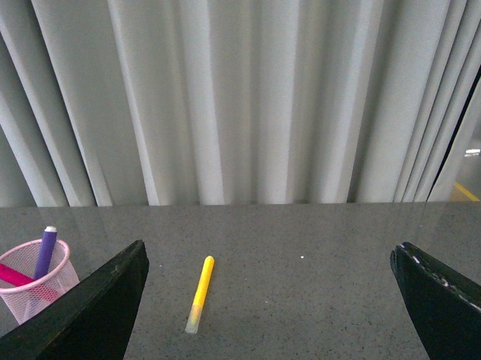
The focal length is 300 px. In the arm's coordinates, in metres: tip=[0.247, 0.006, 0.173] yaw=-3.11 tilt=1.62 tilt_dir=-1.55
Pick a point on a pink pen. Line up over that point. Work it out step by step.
Pink pen: pixel (13, 275)
Spot straight below the gripper: below the picture
Gap right in the picture ≈ -0.290 m
Gap up in the picture ≈ 0.191 m
Picture right, in the arm's axes = (cos(yaw), sin(yaw)) = (cos(-3.11), sin(-3.11)) = (-1.000, -0.032)
Picture up, in the arm's axes = (-sin(yaw), cos(yaw)) = (0.032, -1.000)
Move = gap right * picture right + gap up * picture up = -0.290 * (-1.000, -0.032) + 0.191 * (0.032, -1.000) = (0.296, -0.182) m
Target = tip + move = (0.247, 0.006) + (0.296, -0.182) = (0.543, -0.176) m
Distance to move = sqrt(0.296^2 + (-0.182)^2) = 0.347 m
Lined up before the move (within 0.02 m)? 0.347 >= 0.02, so no
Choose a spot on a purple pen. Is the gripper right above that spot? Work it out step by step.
Purple pen: pixel (45, 253)
Spot straight below the gripper: below the picture
Gap right in the picture ≈ -0.276 m
Gap up in the picture ≈ 0.232 m
Picture right, in the arm's axes = (cos(yaw), sin(yaw)) = (cos(-3.11), sin(-3.11)) = (-1.000, -0.032)
Picture up, in the arm's axes = (-sin(yaw), cos(yaw)) = (0.032, -1.000)
Move = gap right * picture right + gap up * picture up = -0.276 * (-1.000, -0.032) + 0.232 * (0.032, -1.000) = (0.283, -0.223) m
Target = tip + move = (0.247, 0.006) + (0.283, -0.223) = (0.530, -0.217) m
Distance to move = sqrt(0.283^2 + (-0.223)^2) = 0.360 m
Lined up (within 0.02 m)? 0.360 >= 0.02, so no
